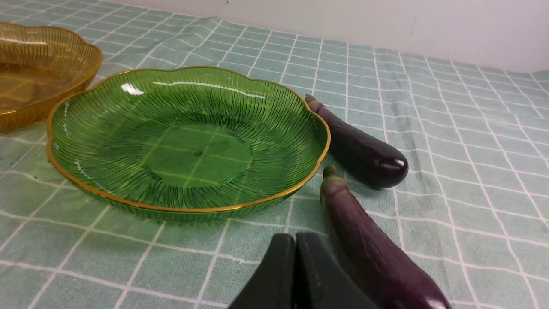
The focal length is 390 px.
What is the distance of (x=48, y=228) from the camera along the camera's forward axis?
11.36 inches

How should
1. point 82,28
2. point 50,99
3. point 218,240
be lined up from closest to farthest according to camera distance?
point 218,240 < point 50,99 < point 82,28

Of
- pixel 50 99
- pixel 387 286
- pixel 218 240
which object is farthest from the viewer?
pixel 50 99

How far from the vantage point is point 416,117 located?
20.15 inches

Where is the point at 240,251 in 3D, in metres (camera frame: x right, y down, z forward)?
(-0.032, 0.067, 0.292)

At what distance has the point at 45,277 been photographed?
0.255 meters

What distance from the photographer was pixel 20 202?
305 mm

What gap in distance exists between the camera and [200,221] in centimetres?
29.8

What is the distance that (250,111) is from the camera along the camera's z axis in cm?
44.9

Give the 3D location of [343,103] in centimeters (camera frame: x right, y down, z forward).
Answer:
(8.2, -7.8, 52.2)

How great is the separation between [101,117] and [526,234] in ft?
1.360

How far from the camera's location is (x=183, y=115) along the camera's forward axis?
436 millimetres

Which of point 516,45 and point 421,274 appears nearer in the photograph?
point 421,274

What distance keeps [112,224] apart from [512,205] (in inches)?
14.29

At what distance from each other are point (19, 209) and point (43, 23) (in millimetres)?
448

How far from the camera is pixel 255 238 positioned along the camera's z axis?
0.997 ft

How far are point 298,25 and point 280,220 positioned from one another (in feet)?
1.680

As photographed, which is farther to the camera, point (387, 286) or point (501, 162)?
point (501, 162)

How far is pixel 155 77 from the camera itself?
1.440 feet

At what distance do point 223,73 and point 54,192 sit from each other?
0.738ft

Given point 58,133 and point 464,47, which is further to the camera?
point 464,47

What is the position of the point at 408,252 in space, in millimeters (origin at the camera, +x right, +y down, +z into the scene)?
(101, 73, 312)

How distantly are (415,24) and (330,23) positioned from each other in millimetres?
151
